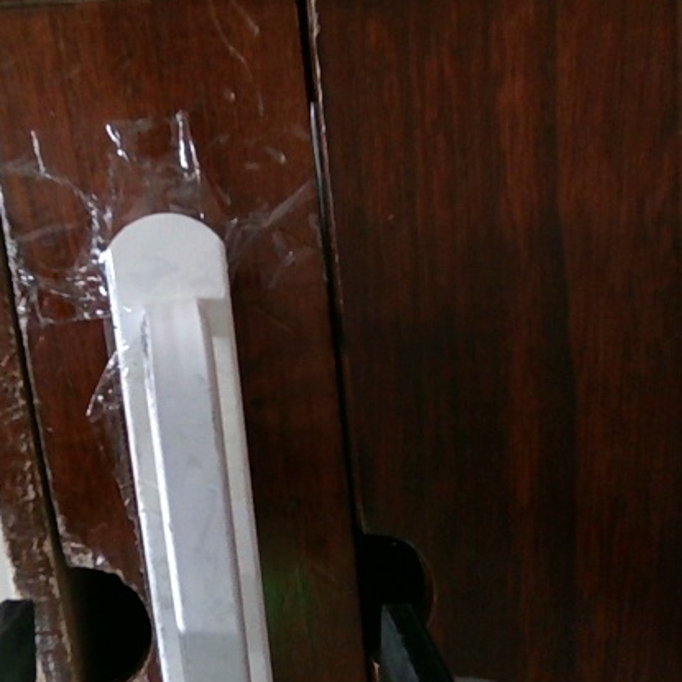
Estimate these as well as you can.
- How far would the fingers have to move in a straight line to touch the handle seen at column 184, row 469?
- 1.7 inches, roughly.
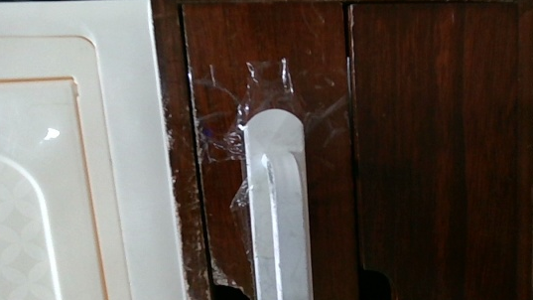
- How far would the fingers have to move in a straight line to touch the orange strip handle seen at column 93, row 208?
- 4.1 inches, roughly.
